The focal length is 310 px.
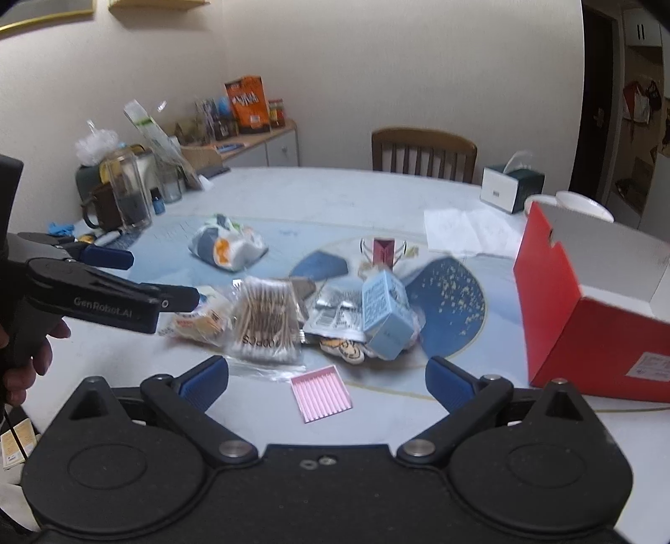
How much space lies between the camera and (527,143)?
3.382 ft

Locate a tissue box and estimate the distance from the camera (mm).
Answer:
[510,188], 512 mm

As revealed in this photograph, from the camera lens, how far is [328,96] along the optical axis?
1191 millimetres

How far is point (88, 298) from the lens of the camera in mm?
128

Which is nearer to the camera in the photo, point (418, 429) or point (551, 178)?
point (418, 429)

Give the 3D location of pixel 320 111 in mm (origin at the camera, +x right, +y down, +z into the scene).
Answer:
(-35, -784, 1244)

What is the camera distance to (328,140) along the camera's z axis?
132.2 cm

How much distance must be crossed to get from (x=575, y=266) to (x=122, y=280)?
0.508 m

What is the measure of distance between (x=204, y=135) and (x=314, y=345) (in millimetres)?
1102

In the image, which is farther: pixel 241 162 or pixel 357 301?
pixel 241 162

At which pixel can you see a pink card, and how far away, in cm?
(320, 393), 25.6 cm

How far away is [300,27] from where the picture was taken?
1.008 metres

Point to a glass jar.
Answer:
(125, 192)

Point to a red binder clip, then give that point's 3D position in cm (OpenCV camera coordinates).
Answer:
(383, 251), at (6.2, -3.9, 34.6)

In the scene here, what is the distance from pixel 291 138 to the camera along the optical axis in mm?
1291

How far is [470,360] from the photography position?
27.5 centimetres

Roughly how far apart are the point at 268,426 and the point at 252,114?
49.43 inches

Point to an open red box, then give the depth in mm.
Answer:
(586, 318), 178 mm

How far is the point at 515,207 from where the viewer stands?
0.526 meters

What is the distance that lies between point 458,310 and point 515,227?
28.6 cm

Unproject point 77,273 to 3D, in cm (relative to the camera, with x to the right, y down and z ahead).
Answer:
(-14.5, -0.7, 13.6)

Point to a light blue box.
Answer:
[385, 314]

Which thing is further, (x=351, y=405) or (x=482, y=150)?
(x=482, y=150)
